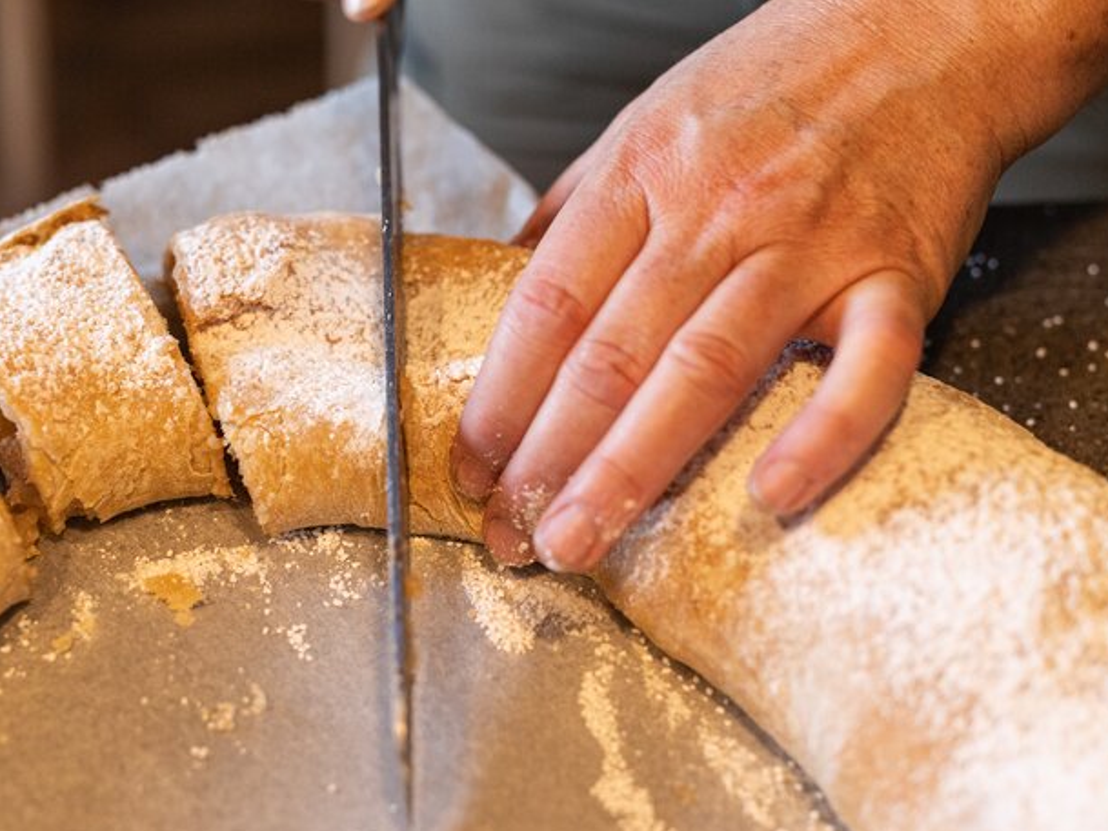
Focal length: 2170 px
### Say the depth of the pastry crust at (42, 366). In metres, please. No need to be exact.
0.48 meters.

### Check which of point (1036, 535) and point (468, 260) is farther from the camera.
Point (468, 260).

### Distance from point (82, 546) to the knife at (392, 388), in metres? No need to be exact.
0.08 meters.

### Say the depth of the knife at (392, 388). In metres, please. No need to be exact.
0.48 meters.

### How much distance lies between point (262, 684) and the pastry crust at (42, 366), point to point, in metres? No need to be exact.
0.09 meters.

